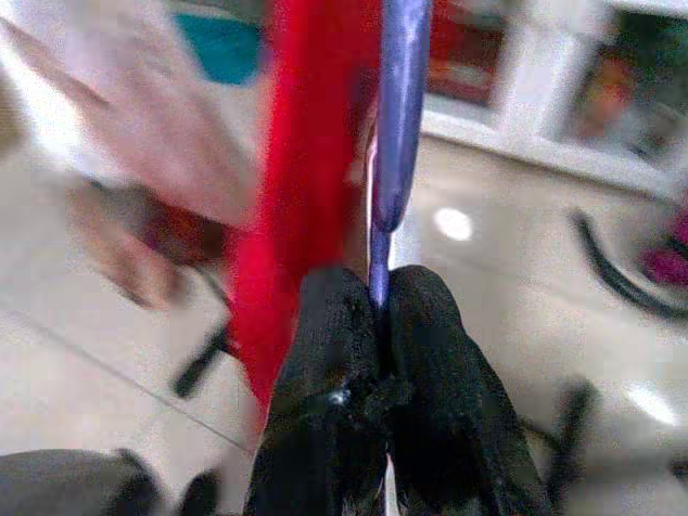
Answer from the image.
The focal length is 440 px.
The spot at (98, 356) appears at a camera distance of 889 millimetres.
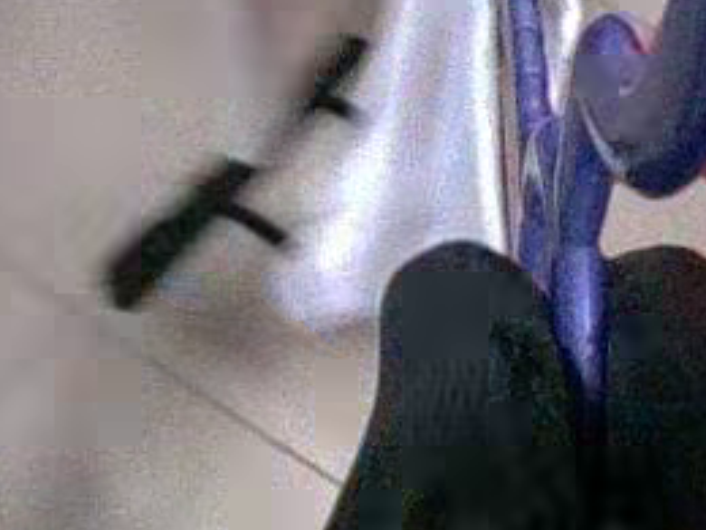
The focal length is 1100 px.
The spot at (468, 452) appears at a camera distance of 67 millimetres.
